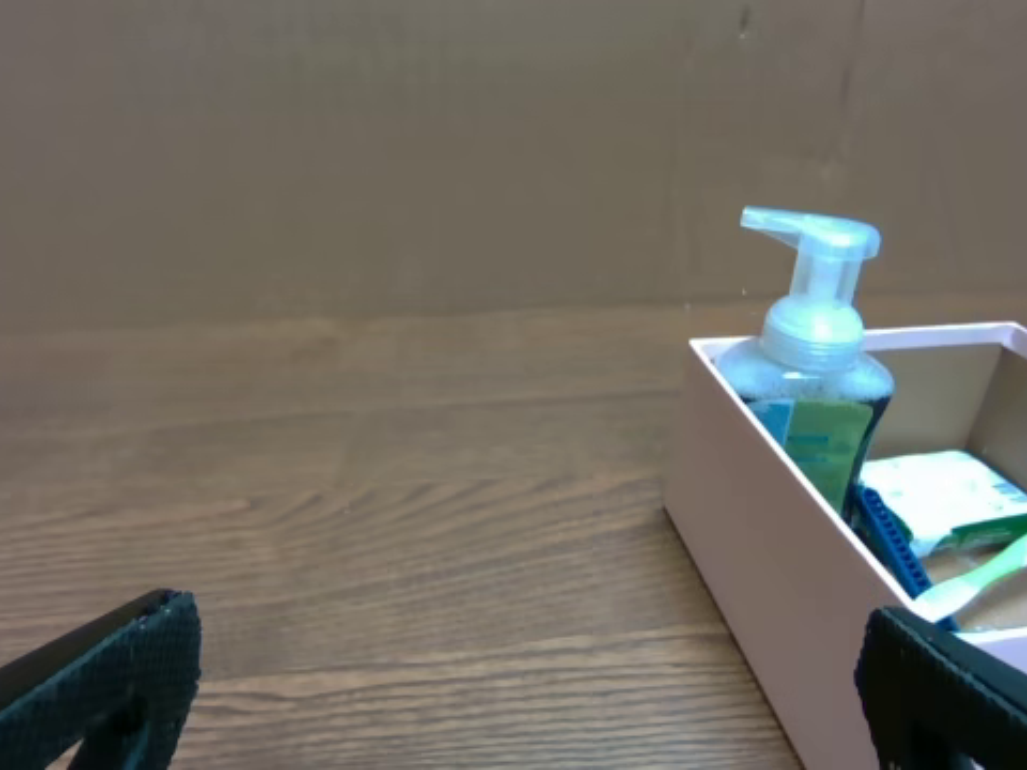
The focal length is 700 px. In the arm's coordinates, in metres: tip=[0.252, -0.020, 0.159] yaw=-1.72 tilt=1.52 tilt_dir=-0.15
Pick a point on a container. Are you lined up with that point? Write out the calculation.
Container: pixel (779, 559)
Where the gripper would land if lowered vertically: below the image
Gap right in the image ≈ 0.099 m
Gap up in the image ≈ 0.132 m
Image right, in the arm's axes = (cos(yaw), sin(yaw)) = (cos(-1.72), sin(-1.72)) = (-0.149, -0.989)
Image up, in the arm's axes = (-sin(yaw), cos(yaw)) = (0.989, -0.149)
Move = gap right · image right + gap up · image up = 0.099 · (-0.149, -0.989) + 0.132 · (0.989, -0.149) = (0.116, -0.118) m
Target = tip + move = (0.252, -0.020) + (0.116, -0.118) = (0.368, -0.138) m
Distance to move = √(0.116² + (-0.118)²) = 0.165 m
Lined up (within 0.02 m)? 0.165 ≥ 0.02, so no
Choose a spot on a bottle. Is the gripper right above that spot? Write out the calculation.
Bottle: pixel (814, 366)
Where the gripper would land if lowered vertically: below the image
Gap right in the image ≈ 0.127 m
Gap up in the image ≈ 0.203 m
Image right, in the arm's axes = (cos(yaw), sin(yaw)) = (cos(-1.72), sin(-1.72)) = (-0.149, -0.989)
Image up, in the arm's axes = (-sin(yaw), cos(yaw)) = (0.989, -0.149)
Move = gap right · image right + gap up · image up = 0.127 · (-0.149, -0.989) + 0.203 · (0.989, -0.149) = (0.182, -0.156) m
Target = tip + move = (0.252, -0.020) + (0.182, -0.156) = (0.434, -0.176) m
Distance to move = √(0.182² + (-0.156)²) = 0.240 m
Lined up (within 0.02 m)? 0.240 ≥ 0.02, so no
